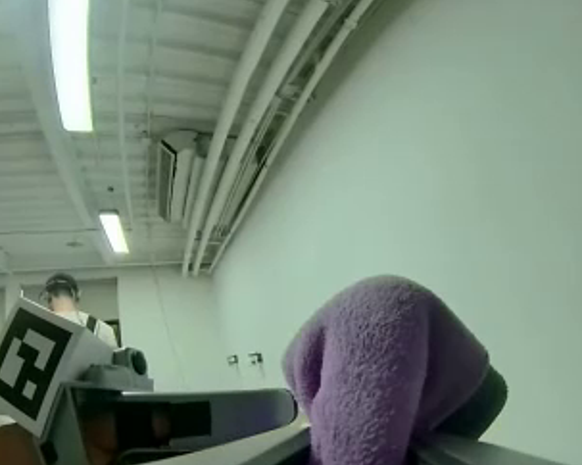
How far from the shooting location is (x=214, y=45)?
1690 millimetres

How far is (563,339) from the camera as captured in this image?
19.06 inches

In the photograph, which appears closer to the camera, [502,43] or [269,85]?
[502,43]

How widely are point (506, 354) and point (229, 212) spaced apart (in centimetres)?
284.5

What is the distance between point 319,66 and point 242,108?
2.760ft

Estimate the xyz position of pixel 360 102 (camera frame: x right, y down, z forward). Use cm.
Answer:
(31.9, -65.1, 140.0)

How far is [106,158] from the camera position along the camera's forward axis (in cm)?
243.1

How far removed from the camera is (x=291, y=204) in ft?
6.65

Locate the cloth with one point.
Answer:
[379, 417]

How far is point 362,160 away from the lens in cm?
135.2

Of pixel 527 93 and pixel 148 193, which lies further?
pixel 148 193

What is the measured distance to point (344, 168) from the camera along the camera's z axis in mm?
1472

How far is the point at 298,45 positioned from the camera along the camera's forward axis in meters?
1.34

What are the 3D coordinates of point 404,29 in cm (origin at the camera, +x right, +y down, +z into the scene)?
(45.2, -92.2, 114.4)

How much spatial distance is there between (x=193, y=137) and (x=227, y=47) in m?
0.77

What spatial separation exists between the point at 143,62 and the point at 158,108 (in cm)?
39.9

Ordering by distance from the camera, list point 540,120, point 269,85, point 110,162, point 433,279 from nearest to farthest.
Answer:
point 540,120 < point 433,279 < point 269,85 < point 110,162

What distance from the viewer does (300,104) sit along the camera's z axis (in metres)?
1.70
